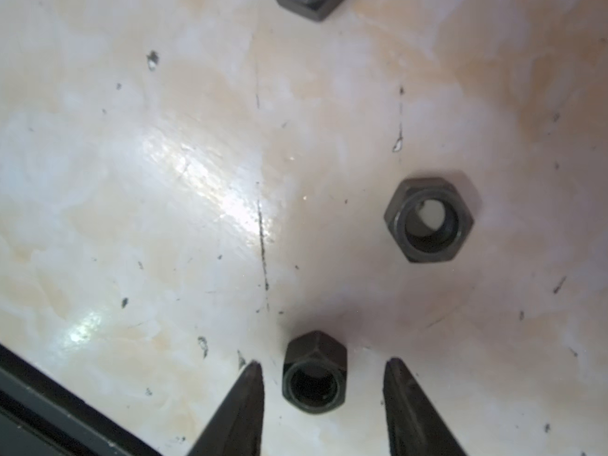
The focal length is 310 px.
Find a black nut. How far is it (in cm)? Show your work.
Pixel: (315, 364)
Edge pixels: (283, 369), (346, 374)
Size in pixels = sqrt((346 - 283)^2 + (374 - 369)^2) = 63 px
Actual size: about 2.0 cm
Depth = focal length * actual size / size in pixels = 310 * 2.0 / 63 = 9.8 cm
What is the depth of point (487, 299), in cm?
10.1
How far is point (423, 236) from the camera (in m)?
0.095
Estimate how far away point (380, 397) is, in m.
0.112
